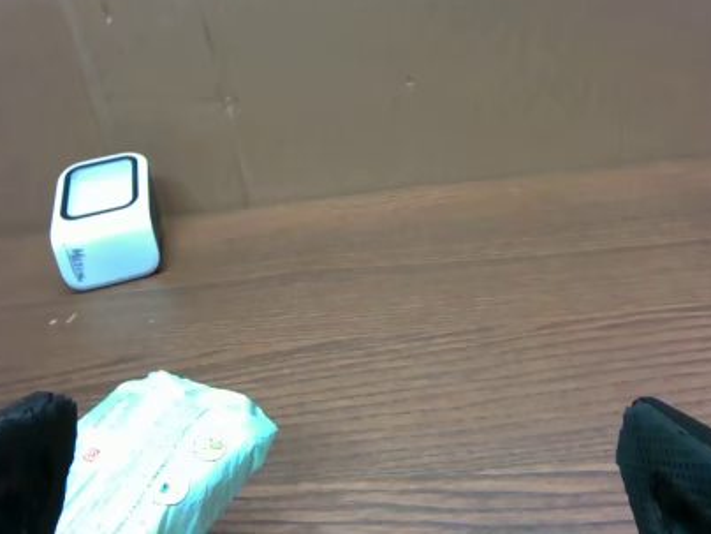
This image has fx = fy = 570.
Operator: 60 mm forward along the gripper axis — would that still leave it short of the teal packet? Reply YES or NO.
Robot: YES
